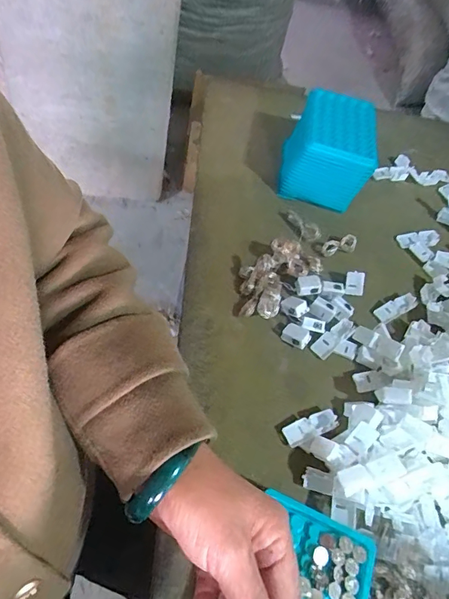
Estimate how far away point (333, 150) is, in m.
0.505
